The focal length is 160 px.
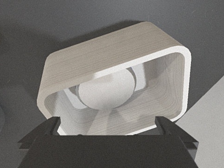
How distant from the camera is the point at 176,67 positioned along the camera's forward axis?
7.31 inches

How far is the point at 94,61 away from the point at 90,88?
0.054 meters

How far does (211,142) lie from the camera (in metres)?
2.271

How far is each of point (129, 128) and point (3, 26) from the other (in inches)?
7.89

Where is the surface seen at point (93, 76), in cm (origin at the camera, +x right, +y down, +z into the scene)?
(-1.7, -0.7, 15.1)

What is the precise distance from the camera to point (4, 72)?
20.9cm

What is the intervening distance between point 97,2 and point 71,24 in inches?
1.54

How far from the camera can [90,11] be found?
189 millimetres

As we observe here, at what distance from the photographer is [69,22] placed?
0.190m

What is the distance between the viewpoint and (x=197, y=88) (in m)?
0.315

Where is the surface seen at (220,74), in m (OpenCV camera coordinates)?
(0.204, -0.017, 0.306)

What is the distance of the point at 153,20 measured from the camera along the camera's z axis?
0.212 m

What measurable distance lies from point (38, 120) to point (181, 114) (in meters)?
0.230

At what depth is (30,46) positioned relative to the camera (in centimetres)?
19.7

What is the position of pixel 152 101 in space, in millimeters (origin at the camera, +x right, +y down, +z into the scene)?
(63, 28, 251)

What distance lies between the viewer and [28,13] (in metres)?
0.175
